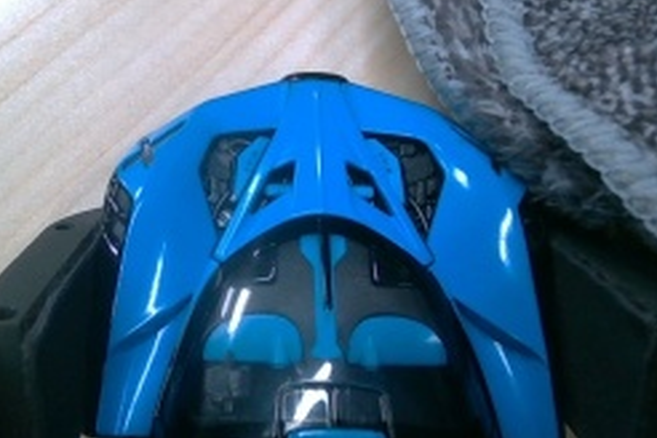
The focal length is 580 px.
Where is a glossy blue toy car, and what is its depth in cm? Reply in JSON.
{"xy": [324, 396], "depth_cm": 7.0}
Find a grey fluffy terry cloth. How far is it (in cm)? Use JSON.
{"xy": [615, 41], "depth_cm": 9.9}
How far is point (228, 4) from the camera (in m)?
0.129
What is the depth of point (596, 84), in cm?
9.6
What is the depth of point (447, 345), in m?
0.073
